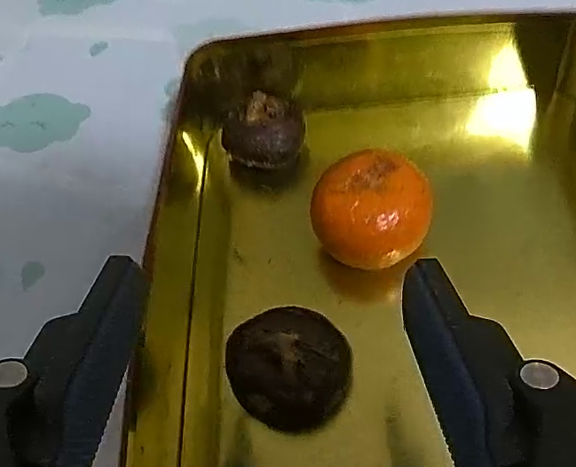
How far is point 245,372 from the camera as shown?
160mm

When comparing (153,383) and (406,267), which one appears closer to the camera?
(153,383)

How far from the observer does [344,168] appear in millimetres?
185

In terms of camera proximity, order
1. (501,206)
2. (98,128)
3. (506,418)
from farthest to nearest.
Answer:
1. (98,128)
2. (501,206)
3. (506,418)

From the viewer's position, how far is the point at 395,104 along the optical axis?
23.7 centimetres

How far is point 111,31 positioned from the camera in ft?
1.000

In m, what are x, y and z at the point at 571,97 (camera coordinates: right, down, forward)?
(0.132, -0.058, 0.223)

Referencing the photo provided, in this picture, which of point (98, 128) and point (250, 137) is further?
point (98, 128)

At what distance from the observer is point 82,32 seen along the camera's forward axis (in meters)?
0.309

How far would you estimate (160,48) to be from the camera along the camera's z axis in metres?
0.288

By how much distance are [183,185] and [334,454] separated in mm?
105

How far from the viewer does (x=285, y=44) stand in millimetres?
207

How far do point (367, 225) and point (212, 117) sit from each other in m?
0.085

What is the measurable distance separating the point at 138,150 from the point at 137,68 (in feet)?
0.201

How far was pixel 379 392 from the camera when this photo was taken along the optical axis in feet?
0.573

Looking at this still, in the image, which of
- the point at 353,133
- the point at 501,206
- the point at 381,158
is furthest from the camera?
the point at 353,133

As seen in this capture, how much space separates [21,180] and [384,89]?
0.178 m

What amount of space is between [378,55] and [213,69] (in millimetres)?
68

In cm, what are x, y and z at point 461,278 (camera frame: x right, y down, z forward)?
(6.2, 1.8, 19.2)

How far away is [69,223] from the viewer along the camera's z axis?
0.747 feet

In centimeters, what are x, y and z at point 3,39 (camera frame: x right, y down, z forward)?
(-19.5, -12.5, 31.8)

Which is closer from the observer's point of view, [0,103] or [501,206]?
[501,206]

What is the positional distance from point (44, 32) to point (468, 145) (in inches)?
10.71
